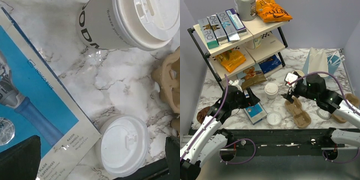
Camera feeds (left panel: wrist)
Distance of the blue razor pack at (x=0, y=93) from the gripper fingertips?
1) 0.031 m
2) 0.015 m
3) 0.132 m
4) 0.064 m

3

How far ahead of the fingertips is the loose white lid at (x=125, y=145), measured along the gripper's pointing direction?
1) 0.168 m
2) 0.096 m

2

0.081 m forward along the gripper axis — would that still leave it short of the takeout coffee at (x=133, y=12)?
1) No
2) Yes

2

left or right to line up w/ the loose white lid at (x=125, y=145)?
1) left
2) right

2

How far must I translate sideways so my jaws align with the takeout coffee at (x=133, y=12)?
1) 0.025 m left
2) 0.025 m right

2

